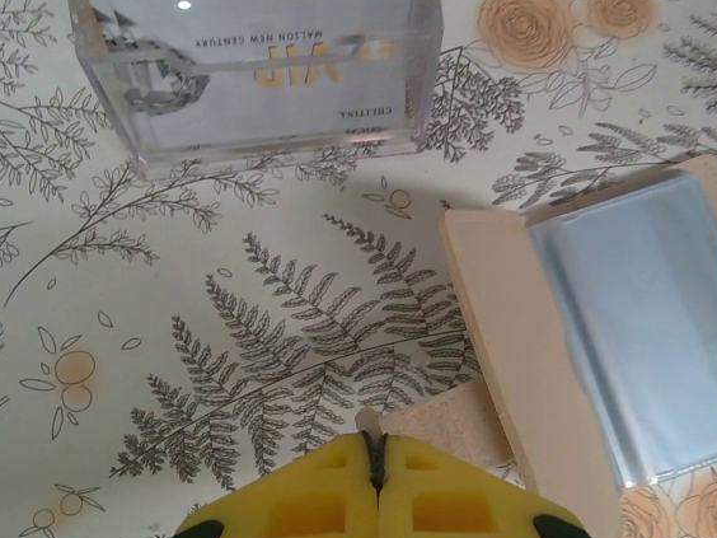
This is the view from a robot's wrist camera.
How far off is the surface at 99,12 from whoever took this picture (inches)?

5.6 inches

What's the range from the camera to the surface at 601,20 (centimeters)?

20.2 centimeters

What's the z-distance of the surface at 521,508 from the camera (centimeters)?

6.4 centimeters

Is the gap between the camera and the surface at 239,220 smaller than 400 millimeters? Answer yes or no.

yes

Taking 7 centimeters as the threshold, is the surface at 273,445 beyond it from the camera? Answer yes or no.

yes

